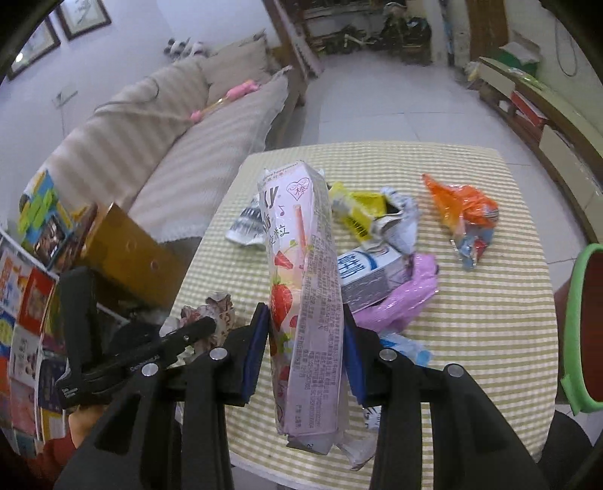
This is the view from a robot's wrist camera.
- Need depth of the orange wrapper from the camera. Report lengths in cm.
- 21.1 centimetres
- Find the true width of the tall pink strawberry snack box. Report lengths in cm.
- 3.4 centimetres
